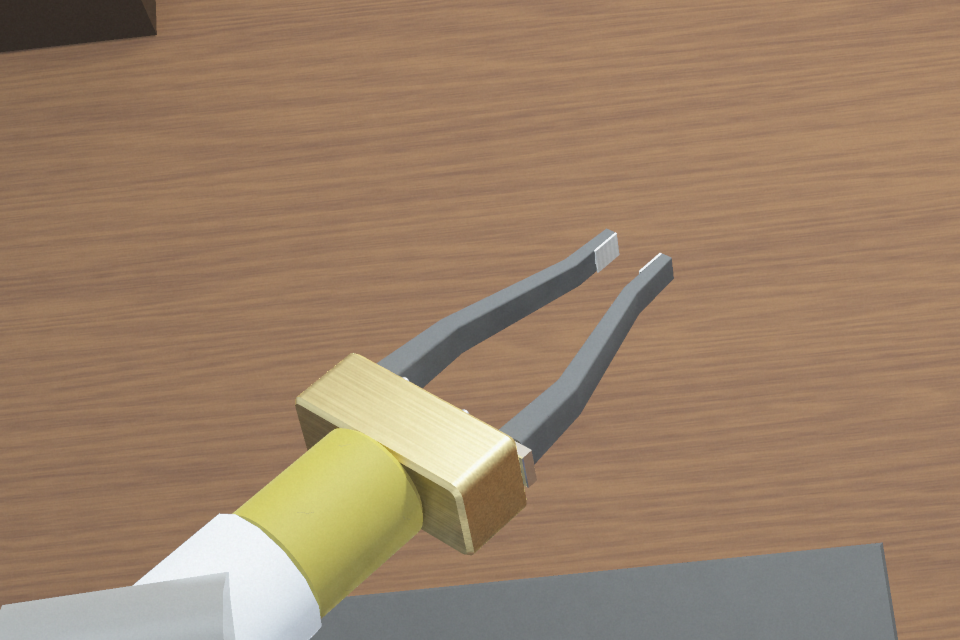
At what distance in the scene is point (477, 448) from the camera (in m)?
0.822

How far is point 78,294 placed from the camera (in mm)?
2095

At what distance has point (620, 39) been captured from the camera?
2.154 m

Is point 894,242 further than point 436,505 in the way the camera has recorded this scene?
Yes

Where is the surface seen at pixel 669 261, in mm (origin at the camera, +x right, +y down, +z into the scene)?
(83, -26, 913)

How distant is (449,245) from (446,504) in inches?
50.26

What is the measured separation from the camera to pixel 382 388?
0.856 meters

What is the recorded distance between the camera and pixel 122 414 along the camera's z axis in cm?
204.7

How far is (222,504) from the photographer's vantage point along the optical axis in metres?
2.008

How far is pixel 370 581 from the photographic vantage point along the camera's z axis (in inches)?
77.61

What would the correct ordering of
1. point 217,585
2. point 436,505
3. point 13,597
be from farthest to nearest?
point 13,597 → point 436,505 → point 217,585

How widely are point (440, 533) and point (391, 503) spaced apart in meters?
0.030

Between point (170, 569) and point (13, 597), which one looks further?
point (13, 597)

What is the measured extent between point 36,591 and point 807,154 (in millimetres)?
868

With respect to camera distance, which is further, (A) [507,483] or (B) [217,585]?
(A) [507,483]

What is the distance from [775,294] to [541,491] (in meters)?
0.302

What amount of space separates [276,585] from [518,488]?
0.110 m

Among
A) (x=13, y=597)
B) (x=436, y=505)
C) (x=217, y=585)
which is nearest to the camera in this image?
(x=217, y=585)

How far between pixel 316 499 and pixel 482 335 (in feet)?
0.444

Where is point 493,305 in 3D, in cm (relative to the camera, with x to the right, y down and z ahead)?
(0.6, -0.6, 90.5)

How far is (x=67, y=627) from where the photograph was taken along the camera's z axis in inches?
29.80

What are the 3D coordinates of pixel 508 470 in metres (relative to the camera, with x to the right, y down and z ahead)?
(0.011, 0.059, 0.827)

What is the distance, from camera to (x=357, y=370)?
866 millimetres
